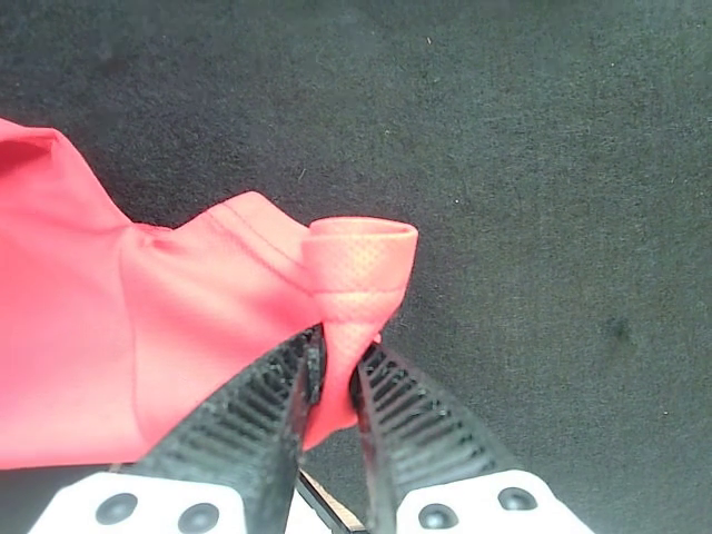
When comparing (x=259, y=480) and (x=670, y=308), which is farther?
(x=670, y=308)

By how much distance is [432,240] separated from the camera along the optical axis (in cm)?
21.0

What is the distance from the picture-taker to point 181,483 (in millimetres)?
78

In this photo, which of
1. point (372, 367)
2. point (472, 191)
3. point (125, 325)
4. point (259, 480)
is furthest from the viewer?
point (472, 191)

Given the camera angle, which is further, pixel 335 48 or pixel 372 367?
pixel 335 48

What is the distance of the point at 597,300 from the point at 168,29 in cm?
20.6

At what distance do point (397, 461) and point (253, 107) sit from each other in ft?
0.490

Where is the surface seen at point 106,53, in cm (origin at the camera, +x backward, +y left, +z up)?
(-18.3, 9.5, 7.8)

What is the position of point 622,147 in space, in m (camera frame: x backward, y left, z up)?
(-0.208, -0.105, 0.050)

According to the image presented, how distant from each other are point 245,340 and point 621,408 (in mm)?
181

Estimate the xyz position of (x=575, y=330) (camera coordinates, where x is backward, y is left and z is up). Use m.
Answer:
(-0.225, -0.093, -0.029)

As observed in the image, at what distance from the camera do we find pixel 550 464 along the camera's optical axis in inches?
9.43

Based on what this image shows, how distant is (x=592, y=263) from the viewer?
219 mm

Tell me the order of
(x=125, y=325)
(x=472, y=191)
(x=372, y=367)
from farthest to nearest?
(x=472, y=191) → (x=125, y=325) → (x=372, y=367)

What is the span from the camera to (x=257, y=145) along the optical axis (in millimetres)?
195

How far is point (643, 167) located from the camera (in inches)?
8.32

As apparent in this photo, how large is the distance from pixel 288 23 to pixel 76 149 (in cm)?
9.3

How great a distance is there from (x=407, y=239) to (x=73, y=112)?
0.469ft

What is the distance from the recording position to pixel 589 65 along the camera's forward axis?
0.200 m

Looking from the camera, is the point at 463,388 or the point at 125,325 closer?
the point at 125,325

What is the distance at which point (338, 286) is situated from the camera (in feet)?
0.404

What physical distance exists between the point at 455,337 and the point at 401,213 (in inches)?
2.38

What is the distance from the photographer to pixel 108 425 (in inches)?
6.57
